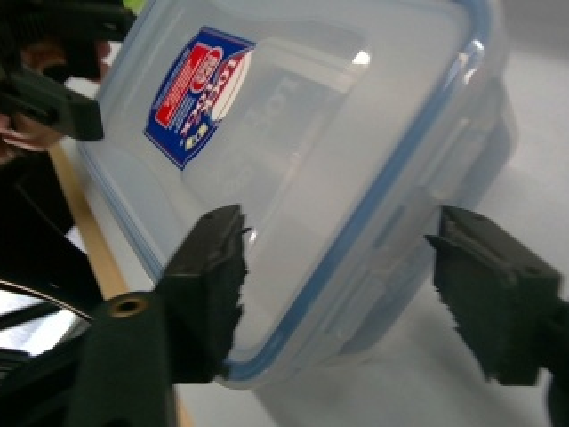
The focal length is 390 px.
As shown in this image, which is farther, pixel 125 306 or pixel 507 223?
pixel 507 223

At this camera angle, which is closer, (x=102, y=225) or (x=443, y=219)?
(x=443, y=219)

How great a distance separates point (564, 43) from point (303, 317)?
0.550 feet

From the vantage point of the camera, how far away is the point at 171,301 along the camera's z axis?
0.245 feet

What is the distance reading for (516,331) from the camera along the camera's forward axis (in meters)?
0.064

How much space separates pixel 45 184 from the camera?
1.367 feet

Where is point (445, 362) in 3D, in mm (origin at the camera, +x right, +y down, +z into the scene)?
(58, 54, 136)

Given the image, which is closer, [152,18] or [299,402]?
[299,402]

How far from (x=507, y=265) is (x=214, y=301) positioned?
0.055 metres

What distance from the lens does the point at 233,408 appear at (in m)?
0.173

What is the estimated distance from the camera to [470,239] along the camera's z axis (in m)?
0.077

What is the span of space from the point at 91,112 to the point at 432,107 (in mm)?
164

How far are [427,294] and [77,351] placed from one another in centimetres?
12.3

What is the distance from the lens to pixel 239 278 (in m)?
0.093

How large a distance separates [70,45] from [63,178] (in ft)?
0.455

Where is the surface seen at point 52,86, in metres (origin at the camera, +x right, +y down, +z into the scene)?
(-0.108, -0.059, 0.185)

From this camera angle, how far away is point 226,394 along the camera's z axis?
17.7 cm

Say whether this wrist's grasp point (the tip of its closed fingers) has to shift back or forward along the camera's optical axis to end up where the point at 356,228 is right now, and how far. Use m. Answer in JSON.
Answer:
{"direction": "back", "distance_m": 0.028}

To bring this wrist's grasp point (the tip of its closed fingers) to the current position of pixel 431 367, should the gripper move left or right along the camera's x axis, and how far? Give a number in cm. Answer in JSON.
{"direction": "right", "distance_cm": 3.8}

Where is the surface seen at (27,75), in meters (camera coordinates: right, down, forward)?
(-0.122, -0.065, 0.190)

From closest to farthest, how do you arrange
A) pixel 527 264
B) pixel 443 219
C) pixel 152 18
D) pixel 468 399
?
pixel 527 264
pixel 443 219
pixel 468 399
pixel 152 18

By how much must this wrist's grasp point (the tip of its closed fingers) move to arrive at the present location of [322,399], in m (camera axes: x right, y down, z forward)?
(0.000, 0.068, 0.042)

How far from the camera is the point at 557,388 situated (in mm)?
63

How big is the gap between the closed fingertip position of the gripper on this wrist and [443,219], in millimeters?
32

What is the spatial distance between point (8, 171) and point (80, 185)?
0.348 ft

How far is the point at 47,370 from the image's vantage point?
0.220ft

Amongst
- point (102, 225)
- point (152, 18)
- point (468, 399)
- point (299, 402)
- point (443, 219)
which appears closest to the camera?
point (443, 219)
